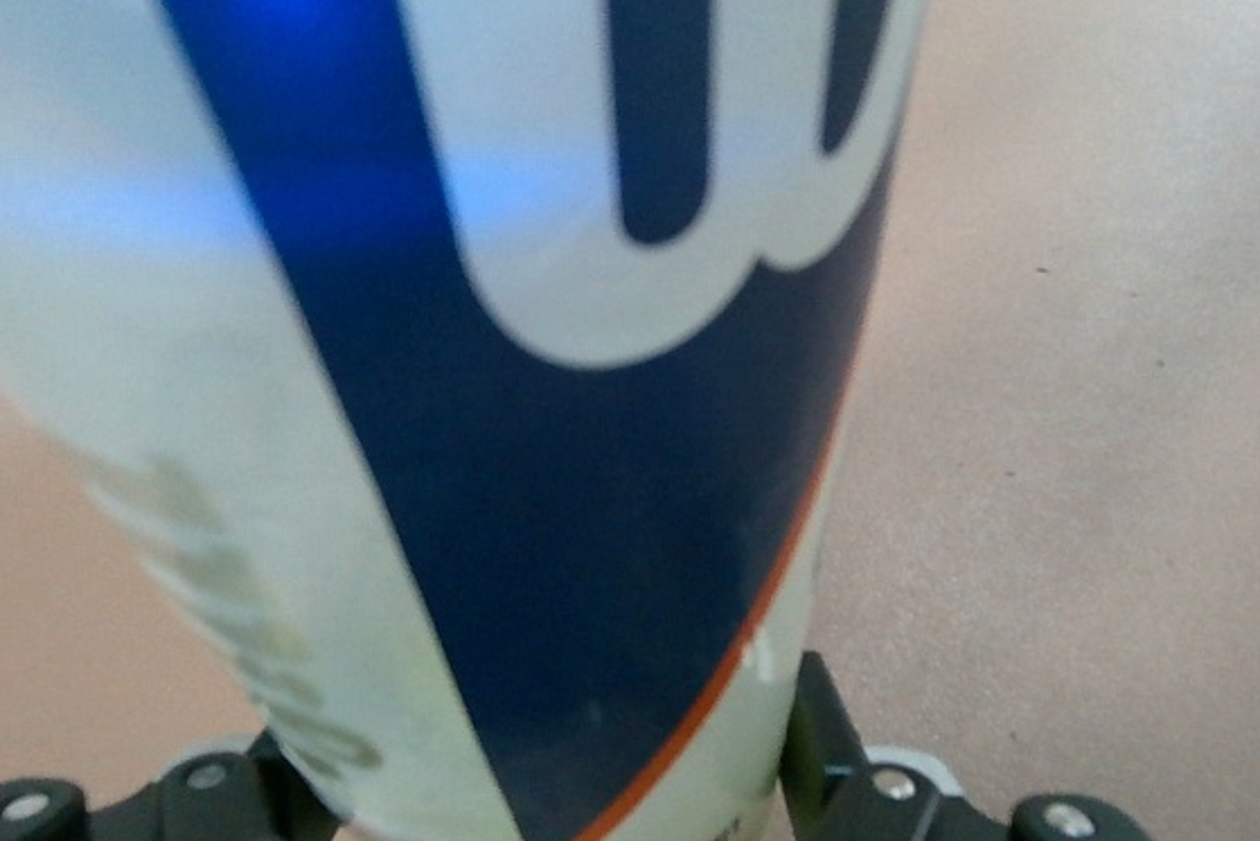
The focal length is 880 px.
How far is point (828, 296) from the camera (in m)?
0.064
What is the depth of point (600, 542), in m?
0.065
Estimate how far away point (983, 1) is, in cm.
42.3
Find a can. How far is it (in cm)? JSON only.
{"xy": [402, 199], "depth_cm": 4.8}
